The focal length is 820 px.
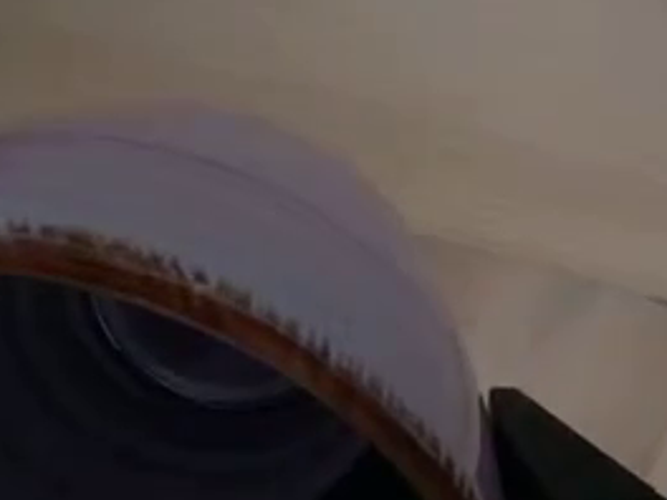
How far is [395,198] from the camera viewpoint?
0.649 feet

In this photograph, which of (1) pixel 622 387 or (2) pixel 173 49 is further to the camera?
(1) pixel 622 387

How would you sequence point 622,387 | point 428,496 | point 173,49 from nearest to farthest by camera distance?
point 428,496 → point 173,49 → point 622,387

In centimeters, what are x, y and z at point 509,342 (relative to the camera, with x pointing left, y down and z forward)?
(-7.5, 3.9, 34.3)

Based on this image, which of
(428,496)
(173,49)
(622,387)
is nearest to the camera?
(428,496)

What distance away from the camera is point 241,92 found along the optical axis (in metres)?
0.196

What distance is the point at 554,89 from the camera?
19.6 cm

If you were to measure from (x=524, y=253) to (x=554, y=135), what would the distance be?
0.097ft

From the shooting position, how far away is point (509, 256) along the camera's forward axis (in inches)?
7.85

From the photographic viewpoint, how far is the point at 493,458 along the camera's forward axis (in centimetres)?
8.7

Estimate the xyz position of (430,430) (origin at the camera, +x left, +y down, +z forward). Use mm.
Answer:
(-9, 17, 74)

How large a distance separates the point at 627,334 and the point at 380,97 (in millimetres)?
201

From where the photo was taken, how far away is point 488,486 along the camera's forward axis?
0.078 m

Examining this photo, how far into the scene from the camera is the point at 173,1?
194 mm

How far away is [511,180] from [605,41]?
40 millimetres

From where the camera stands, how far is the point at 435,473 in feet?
0.232

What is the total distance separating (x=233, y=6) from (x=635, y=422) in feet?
0.833

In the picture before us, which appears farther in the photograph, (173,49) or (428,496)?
(173,49)

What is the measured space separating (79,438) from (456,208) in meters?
0.100

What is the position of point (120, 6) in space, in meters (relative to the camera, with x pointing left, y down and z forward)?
(0.048, -0.055, 0.194)

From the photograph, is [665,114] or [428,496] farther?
[665,114]

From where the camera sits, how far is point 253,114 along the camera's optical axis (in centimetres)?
19.6

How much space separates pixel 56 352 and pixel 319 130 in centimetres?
8.0
